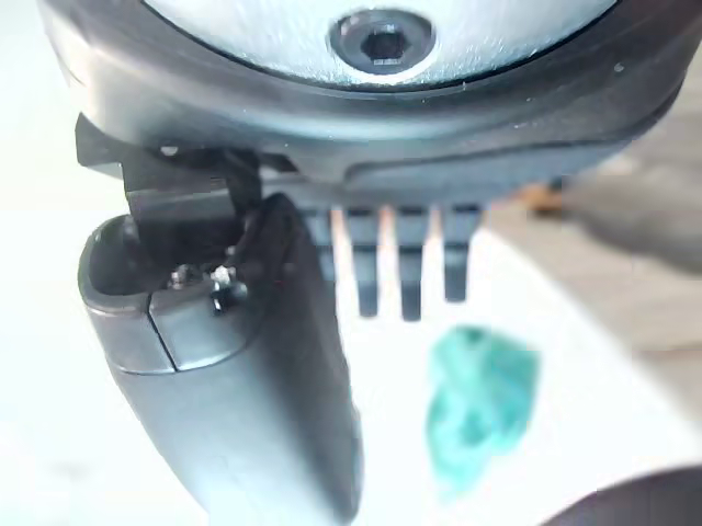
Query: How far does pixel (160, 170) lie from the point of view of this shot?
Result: approx. 2.1 inches
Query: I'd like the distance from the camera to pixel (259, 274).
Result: approx. 2.2 inches
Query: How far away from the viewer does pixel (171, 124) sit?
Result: approx. 2.0 inches
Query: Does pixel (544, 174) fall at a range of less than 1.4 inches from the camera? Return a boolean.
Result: false
